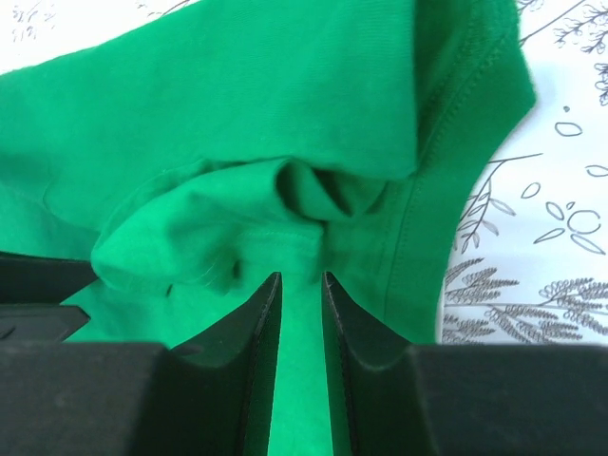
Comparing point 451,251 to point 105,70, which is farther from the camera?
point 105,70

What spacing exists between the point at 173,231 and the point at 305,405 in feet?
0.393

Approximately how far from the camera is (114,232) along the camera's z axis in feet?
0.632

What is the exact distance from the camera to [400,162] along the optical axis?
0.380ft

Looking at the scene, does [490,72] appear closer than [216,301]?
Yes

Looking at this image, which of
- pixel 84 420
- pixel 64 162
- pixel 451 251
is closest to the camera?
pixel 84 420

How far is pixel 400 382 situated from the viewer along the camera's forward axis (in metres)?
0.042

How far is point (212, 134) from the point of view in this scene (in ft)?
0.550

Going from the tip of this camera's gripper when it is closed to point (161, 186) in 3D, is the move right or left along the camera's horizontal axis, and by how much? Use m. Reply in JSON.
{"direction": "left", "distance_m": 0.076}

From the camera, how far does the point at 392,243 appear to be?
150 millimetres

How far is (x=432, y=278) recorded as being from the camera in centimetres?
14.6

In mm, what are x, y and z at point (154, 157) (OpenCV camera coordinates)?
(-83, -42, 207)

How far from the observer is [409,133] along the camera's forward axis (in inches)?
4.32

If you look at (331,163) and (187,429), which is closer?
(187,429)

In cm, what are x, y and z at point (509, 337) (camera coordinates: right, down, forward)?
(7.6, 3.9, 13.7)

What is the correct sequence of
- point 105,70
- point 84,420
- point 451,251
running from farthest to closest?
1. point 105,70
2. point 451,251
3. point 84,420

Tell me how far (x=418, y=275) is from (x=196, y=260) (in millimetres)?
98

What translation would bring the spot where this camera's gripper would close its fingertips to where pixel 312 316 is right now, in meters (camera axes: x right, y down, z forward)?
(0.005, 0.022, 0.033)

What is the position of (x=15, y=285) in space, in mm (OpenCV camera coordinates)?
(-206, 38, 263)

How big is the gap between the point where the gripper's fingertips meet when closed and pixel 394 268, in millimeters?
39

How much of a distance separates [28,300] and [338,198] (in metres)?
0.260

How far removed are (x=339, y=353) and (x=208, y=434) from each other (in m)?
0.035

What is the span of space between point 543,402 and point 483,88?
111mm

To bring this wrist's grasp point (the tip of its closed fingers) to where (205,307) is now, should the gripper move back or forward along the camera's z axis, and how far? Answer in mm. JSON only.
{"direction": "forward", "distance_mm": 77}

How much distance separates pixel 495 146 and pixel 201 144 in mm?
123

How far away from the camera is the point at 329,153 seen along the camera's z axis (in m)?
0.117

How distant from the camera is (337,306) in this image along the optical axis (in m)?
0.106
